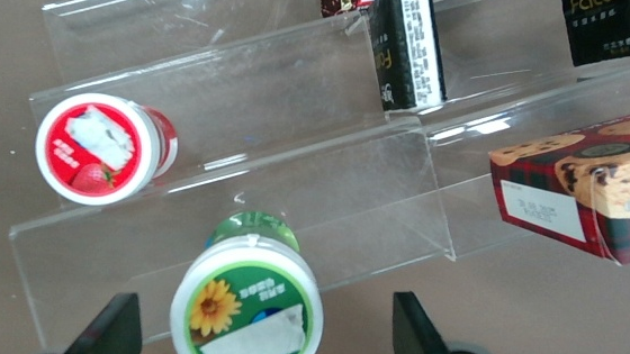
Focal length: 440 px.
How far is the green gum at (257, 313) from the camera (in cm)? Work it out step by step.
Physical size ≈ 5.4 cm
Edge pixels: (191, 266), (314, 353)
Apparent size = √((314 - 191)² + (353 - 266)²) = 151 px
Depth = focal length · physical size / apparent size = 440 · 5.4 / 151 = 15.7 cm
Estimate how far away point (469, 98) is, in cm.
39.0
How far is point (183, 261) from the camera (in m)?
0.234
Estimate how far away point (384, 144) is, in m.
0.241
